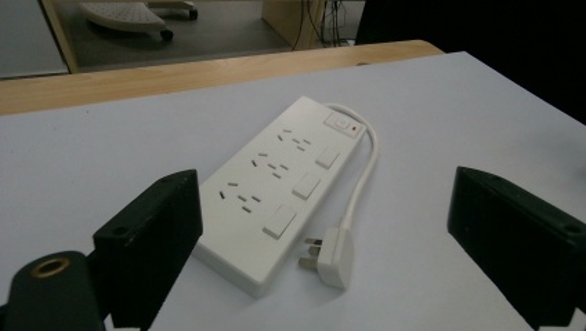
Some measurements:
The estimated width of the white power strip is 8.7cm.
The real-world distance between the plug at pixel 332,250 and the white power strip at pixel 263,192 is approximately 7.4cm.
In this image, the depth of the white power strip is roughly 24.6cm.
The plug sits 21.1cm from the camera.
